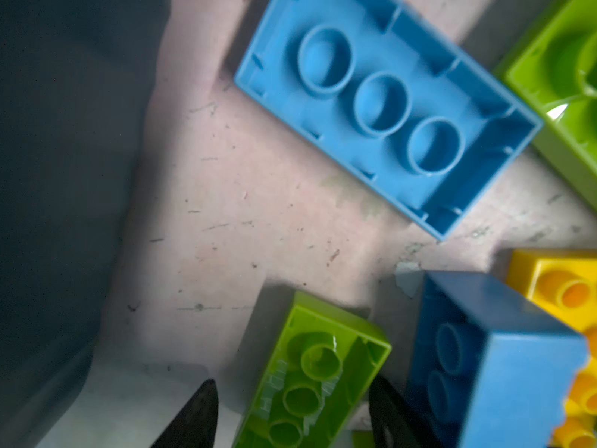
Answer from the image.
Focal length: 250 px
* **the blue brick at pixel (487, 360) depth (cm):** 5
* **the point at (116, 330) z-depth (cm):** 9
* **the lime green brick at pixel (312, 369) depth value (cm):** 8
* **more distant of the point at (366, 161) / the point at (241, 327):** point at (241, 327)
* **the point at (303, 200) distance from lens (cm):** 8
* **the point at (397, 389) camera depth (cm):** 9
* **sensor-to-point at (258, 431) distance (cm):** 9
* **sensor-to-point at (210, 313) distance (cm):** 9
